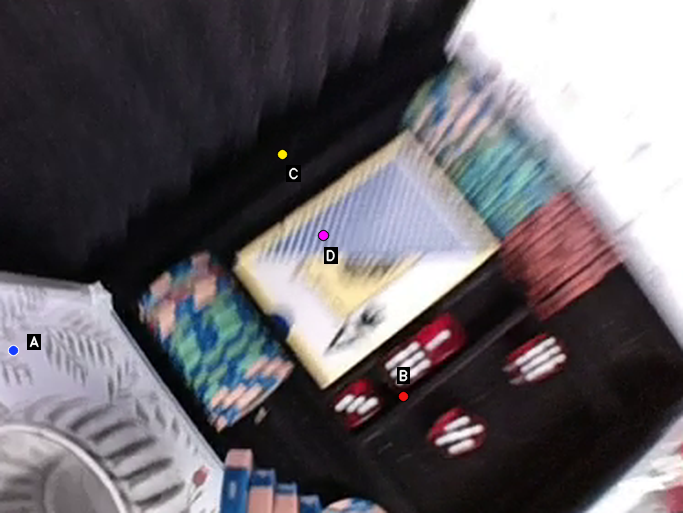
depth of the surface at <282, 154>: 0.251 m
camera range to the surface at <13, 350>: 0.277 m
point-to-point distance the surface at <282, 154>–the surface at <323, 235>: 0.037 m
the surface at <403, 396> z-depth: 0.262 m
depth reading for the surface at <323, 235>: 0.259 m
